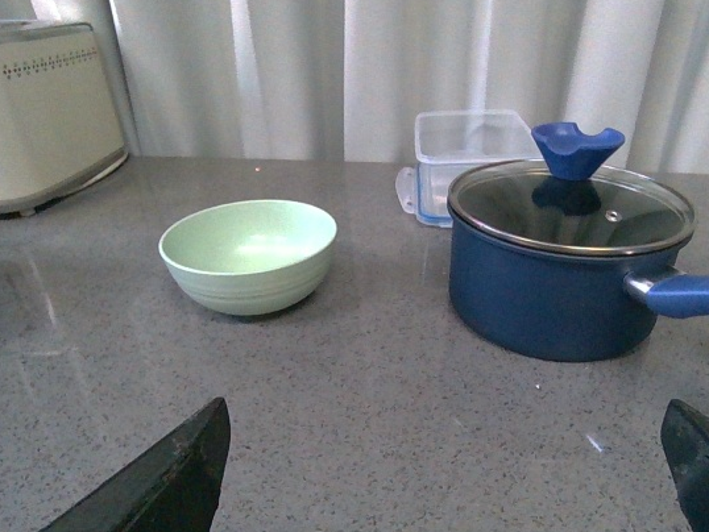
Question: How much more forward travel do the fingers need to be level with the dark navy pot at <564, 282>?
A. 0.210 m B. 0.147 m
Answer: A

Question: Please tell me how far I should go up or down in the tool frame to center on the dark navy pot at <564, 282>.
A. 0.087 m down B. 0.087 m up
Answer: A

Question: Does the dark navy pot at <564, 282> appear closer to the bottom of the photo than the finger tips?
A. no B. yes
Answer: A

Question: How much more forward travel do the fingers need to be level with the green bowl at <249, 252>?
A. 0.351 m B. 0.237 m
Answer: A

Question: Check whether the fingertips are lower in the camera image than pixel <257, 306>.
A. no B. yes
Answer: B

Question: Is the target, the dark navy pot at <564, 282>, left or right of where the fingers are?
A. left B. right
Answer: B

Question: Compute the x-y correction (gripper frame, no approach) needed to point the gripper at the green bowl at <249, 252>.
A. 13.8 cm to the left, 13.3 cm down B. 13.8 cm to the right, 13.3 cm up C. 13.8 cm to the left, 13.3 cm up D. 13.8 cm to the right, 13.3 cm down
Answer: A

